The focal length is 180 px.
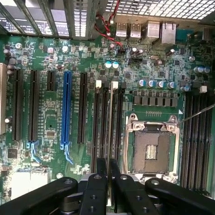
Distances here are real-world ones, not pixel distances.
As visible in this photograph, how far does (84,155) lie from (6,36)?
0.18 m

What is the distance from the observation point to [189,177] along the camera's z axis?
256 mm

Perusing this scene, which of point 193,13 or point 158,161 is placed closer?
point 193,13

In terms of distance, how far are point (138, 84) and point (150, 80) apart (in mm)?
16

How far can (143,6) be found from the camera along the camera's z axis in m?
0.19

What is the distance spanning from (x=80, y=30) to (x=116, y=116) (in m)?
0.11

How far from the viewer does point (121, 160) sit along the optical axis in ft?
0.80

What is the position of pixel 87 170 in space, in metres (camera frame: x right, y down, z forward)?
(-0.027, 0.083, 0.238)

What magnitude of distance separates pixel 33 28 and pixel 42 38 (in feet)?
0.08

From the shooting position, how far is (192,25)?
0.23 meters

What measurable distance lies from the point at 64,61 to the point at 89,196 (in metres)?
0.18

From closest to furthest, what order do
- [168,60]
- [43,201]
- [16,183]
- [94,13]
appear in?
[43,201] → [94,13] → [16,183] → [168,60]

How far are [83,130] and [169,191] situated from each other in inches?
5.88

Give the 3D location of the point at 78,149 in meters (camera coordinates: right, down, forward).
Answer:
(-0.039, 0.055, 0.235)

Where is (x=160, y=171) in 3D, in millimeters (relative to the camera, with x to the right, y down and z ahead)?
(71, 87, 251)

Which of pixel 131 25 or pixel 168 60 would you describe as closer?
pixel 131 25

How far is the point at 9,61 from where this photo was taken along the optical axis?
8.51 inches

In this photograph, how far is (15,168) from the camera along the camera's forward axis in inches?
8.83

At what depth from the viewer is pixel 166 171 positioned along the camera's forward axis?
0.828 ft

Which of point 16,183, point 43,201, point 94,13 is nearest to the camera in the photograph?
point 43,201

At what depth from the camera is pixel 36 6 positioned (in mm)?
153

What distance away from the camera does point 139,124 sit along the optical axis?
241 mm

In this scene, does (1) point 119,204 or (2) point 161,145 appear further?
(2) point 161,145
